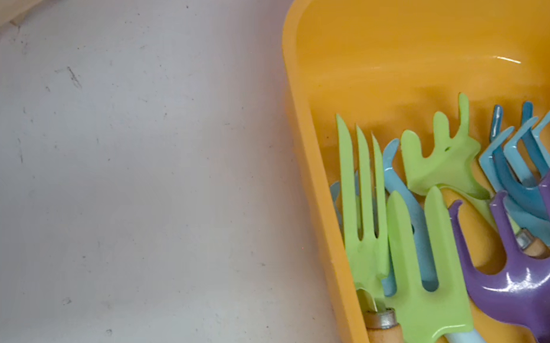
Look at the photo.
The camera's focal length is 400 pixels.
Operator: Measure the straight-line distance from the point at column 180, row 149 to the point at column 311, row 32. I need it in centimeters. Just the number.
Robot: 10.8
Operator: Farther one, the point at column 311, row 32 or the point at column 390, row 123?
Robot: point at column 390, row 123
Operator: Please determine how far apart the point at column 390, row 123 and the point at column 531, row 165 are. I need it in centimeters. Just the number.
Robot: 11.7
